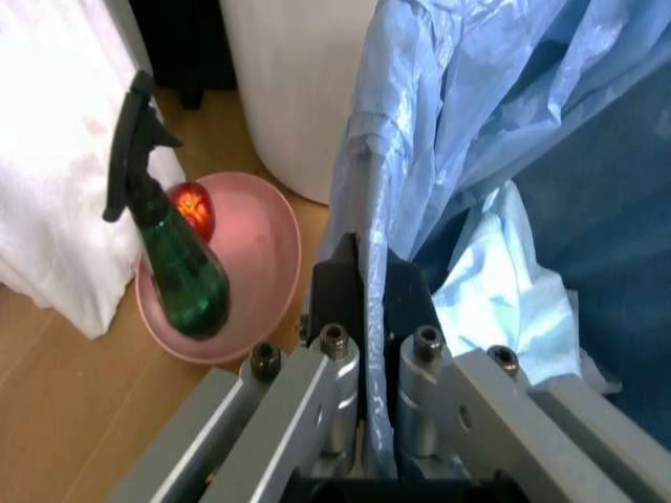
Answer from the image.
Range to point <47, 468>? I need it in cm. Number only.
39.5

I'd like to know which is nearer the camera: point <302, 22> or point <262, 130>.
point <302, 22>

What distance separates point <210, 218> from the camera? I need it in cm. Number only.
46.5

Estimate how far from the lens point <199, 297> is. I need it in cm. Number only.
40.3

Point <50, 464>: more than 90 cm from the lens or not?
no

Point <24, 224>: less than 60 cm from camera?
yes

